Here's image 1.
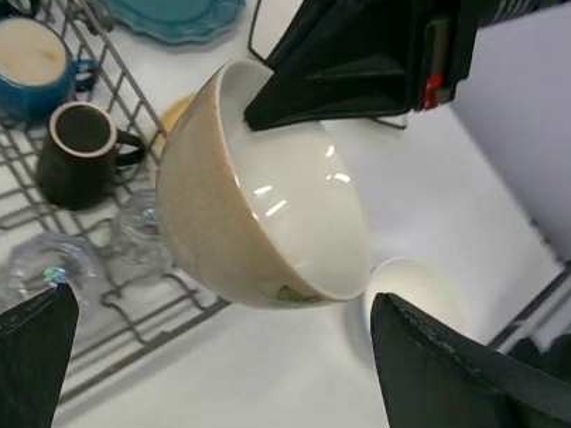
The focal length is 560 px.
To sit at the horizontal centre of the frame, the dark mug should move right.
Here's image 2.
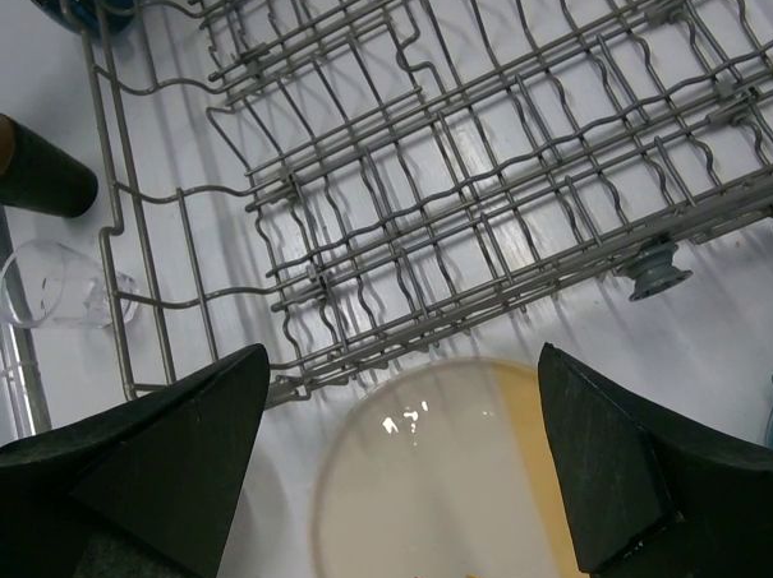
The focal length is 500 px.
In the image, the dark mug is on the left.
